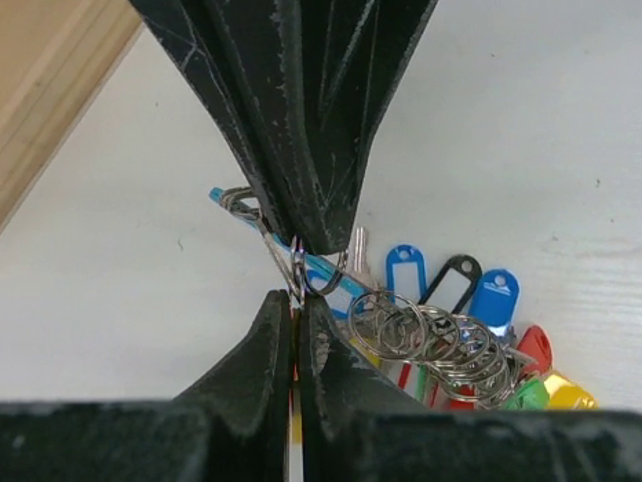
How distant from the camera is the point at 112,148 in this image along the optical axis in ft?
1.396

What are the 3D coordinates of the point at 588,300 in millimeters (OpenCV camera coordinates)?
(140, 31, 285)

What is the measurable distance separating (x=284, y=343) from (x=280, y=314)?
0.62 inches

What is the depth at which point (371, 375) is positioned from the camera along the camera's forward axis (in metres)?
0.089

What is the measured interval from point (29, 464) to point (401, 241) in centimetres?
30.2

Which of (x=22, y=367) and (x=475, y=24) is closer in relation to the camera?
(x=475, y=24)

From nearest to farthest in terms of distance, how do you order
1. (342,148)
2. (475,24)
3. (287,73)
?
(287,73)
(342,148)
(475,24)

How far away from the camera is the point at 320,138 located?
0.109m

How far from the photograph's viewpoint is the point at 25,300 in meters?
0.408

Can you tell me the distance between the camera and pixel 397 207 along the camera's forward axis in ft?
1.092

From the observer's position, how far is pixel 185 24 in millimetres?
88

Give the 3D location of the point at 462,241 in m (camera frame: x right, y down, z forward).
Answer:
(0.082, 0.000, 0.314)

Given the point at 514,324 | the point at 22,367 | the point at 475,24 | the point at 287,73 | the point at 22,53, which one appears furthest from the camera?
the point at 22,53

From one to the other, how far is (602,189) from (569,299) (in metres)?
0.065

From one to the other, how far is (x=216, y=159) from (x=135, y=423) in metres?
0.368

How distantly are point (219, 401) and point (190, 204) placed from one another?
1.056ft

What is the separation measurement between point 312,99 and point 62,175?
0.394 meters

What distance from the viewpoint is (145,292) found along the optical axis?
1.230 ft

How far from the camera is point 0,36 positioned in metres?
0.510

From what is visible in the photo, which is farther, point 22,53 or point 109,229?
point 22,53

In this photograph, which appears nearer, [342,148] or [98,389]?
[342,148]

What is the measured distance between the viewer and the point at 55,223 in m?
0.422

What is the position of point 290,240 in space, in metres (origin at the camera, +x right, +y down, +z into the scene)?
(-0.007, 0.000, 0.127)
